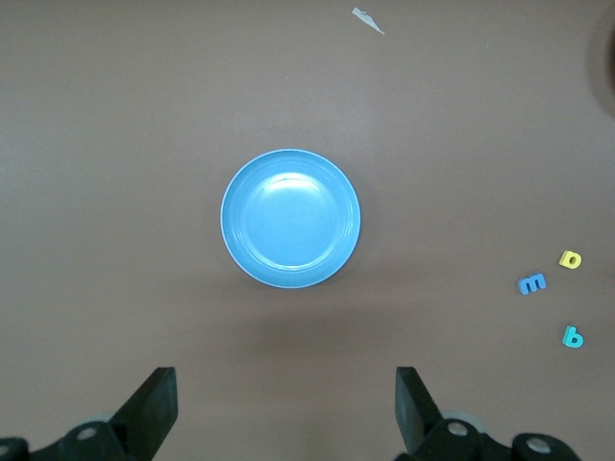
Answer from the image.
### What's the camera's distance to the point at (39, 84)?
That's 532 mm.

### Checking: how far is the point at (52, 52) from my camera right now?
Approximately 527 mm.

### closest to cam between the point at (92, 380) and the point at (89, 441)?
I'd say the point at (89, 441).

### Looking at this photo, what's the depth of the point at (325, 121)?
Looks like 535 mm.

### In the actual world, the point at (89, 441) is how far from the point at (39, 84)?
The distance is about 609 mm.

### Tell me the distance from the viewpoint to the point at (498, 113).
533 mm or so.

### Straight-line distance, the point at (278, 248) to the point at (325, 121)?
They're about 196 mm apart.

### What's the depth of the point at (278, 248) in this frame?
548 mm.

